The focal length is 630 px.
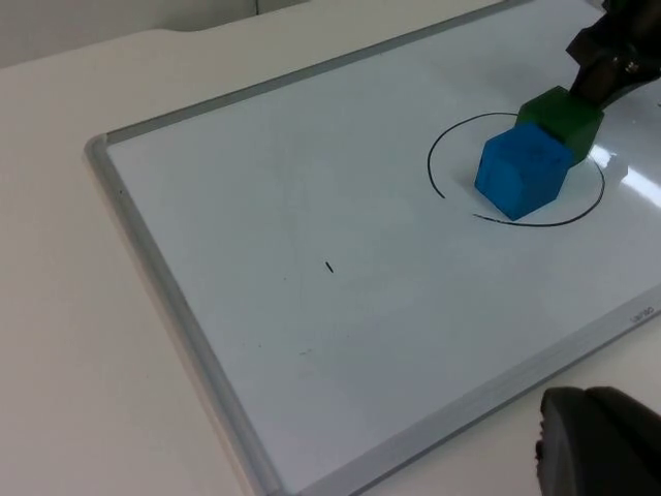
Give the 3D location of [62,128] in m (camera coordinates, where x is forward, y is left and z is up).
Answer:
(0.591, 0.252, 0.121)

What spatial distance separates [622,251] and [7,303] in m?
0.46

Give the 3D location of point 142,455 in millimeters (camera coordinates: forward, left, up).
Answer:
(388, 117, -119)

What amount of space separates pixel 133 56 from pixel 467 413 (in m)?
0.50

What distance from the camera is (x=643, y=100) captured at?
2.020ft

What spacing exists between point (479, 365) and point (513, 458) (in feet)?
0.21

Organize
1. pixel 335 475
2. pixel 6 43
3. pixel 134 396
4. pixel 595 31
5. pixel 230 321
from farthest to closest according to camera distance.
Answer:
1. pixel 6 43
2. pixel 595 31
3. pixel 230 321
4. pixel 134 396
5. pixel 335 475

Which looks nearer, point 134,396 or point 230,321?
point 134,396

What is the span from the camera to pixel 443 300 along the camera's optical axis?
1.515 feet

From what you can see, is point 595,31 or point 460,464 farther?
point 595,31

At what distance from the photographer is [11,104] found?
0.61 m

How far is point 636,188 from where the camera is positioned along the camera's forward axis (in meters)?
0.54

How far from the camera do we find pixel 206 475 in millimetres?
379

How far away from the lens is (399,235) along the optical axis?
502mm

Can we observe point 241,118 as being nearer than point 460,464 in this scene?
No

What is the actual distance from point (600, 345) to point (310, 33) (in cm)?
45.4

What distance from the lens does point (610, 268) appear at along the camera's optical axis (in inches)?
18.98

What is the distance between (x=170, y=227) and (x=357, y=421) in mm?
221

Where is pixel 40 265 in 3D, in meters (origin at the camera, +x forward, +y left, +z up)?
(0.485, 0.223, -0.004)

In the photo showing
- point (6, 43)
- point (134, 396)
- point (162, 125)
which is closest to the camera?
point (134, 396)

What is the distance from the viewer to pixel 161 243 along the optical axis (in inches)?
19.60

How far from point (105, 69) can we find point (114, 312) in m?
0.31

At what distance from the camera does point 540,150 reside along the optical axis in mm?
488
